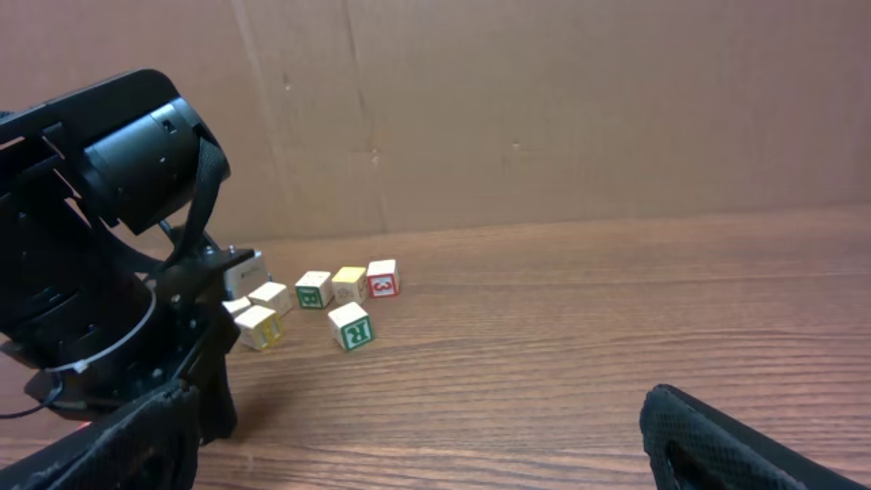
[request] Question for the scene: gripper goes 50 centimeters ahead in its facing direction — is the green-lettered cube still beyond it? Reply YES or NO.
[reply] NO
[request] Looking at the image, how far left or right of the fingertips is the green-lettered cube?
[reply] left by 7.5 centimeters
